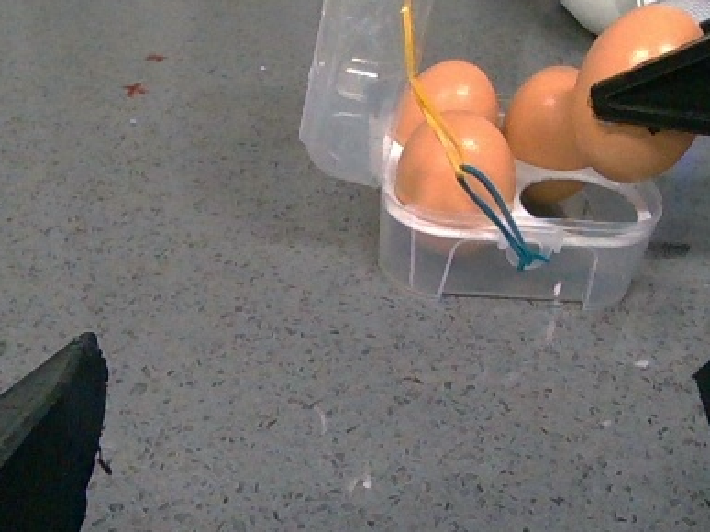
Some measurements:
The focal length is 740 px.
Q1. Determine the left-right offset of the egg at (622,151) from the fingertips.
A1. right by 84 mm

Q2. So how far away from us is the egg at (622,151) in this picture?
A2. 239 mm

